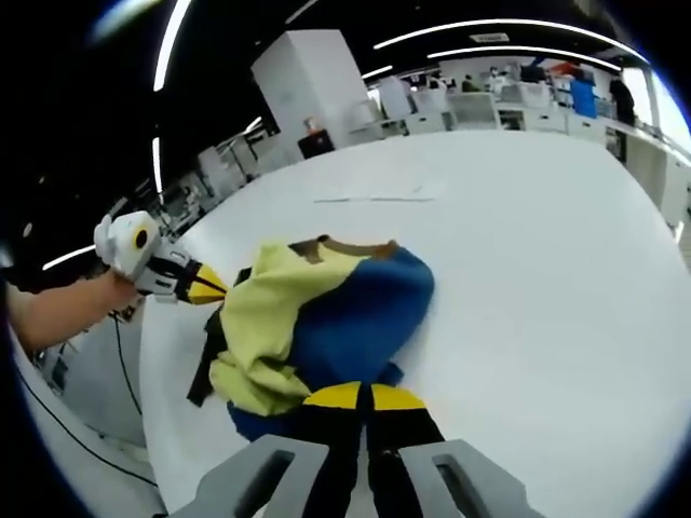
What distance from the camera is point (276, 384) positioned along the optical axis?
125mm

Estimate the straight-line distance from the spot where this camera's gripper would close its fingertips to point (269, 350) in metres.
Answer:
0.069

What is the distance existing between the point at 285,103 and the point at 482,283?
11.335ft

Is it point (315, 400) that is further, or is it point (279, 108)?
point (279, 108)

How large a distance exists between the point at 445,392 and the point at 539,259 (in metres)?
0.153

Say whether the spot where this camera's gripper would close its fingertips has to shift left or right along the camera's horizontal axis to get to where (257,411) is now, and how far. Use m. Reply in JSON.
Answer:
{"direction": "left", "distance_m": 0.081}

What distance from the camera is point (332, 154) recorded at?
1.016 meters

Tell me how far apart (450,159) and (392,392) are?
0.498 metres

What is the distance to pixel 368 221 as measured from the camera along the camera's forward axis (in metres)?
0.331

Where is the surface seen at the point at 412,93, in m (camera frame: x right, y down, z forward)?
(0.543, -1.773, 1.647)

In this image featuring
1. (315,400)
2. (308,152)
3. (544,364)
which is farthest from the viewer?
(308,152)

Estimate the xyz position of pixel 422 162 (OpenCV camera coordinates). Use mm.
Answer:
(152, -263, 468)

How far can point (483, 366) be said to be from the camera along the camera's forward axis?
0.129 metres

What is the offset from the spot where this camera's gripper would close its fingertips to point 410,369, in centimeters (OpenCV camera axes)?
(2.7, 1.1, 2.2)

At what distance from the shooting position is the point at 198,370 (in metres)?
0.199

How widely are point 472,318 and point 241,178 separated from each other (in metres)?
5.742

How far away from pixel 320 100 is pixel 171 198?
4052 mm

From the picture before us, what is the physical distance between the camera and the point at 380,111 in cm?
204.4

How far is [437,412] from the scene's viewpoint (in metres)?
0.119

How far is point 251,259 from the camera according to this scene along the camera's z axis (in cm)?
39.9

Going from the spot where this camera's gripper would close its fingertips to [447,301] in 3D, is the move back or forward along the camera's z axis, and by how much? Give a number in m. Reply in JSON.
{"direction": "forward", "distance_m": 0.053}

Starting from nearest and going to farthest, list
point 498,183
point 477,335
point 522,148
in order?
point 477,335
point 498,183
point 522,148

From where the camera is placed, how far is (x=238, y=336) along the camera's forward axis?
13.3 centimetres

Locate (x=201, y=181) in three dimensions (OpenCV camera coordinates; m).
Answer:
(-3.567, -2.164, 4.037)

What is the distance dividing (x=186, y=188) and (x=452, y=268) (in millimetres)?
5724

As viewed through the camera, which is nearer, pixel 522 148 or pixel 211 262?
pixel 522 148
